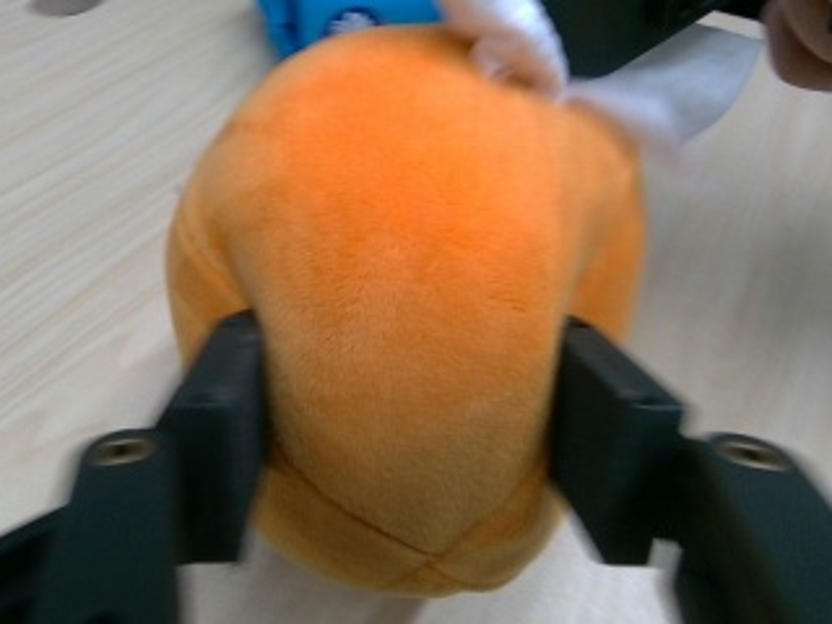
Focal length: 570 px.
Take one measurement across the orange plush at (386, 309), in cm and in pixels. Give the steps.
Actual span ≈ 8.6 cm
Endpoints: (296, 559), (475, 65)
Span in pixels = sqrt((475 - 296)^2 + (559 - 65)^2) = 525 px
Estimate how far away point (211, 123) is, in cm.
29.8
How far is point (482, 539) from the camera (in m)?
0.089
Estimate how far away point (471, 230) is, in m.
0.080
